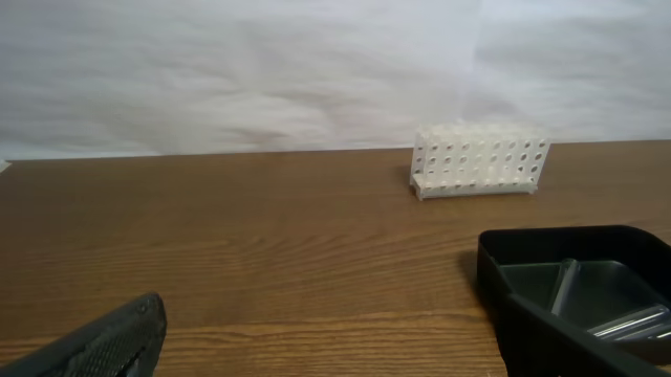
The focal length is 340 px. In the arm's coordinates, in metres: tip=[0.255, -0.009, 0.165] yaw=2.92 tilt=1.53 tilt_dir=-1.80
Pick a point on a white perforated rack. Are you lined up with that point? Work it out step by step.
White perforated rack: at (474, 158)
Going straight down, the gripper lands: below the image
Error right in the image ≈ 0.189 m
Error up in the image ≈ 0.363 m
Image right, in the arm's axes = (cos(yaw), sin(yaw)) = (cos(2.92), sin(2.92)) = (-0.976, 0.220)
Image up, in the arm's axes = (-sin(yaw), cos(yaw)) = (-0.220, -0.976)
Move = error right × image right + error up × image up = 0.189 × (-0.976, 0.220) + 0.363 × (-0.220, -0.976) = (-0.264, -0.313) m
Goal = tip + move = (0.255, -0.009) + (-0.264, -0.313) = (-0.009, -0.322) m
Distance to move = √((-0.264)² + (-0.313)²) = 0.409 m
Lined up (within 0.02 m)? 0.409 ≥ 0.02, so no
